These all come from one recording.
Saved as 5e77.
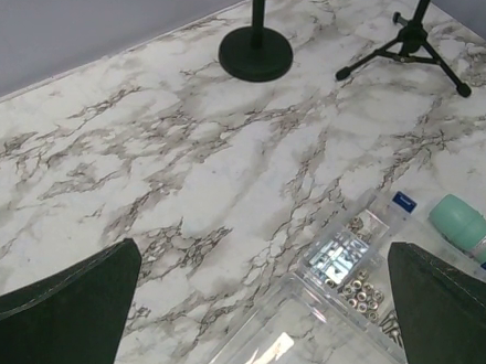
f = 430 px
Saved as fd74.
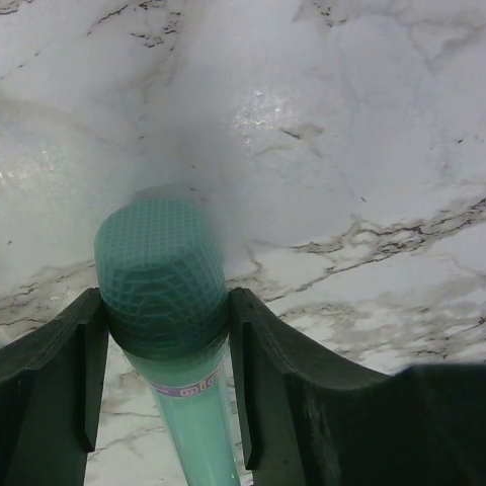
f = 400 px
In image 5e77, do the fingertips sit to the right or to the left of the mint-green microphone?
Left.
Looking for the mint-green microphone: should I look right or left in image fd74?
Left.
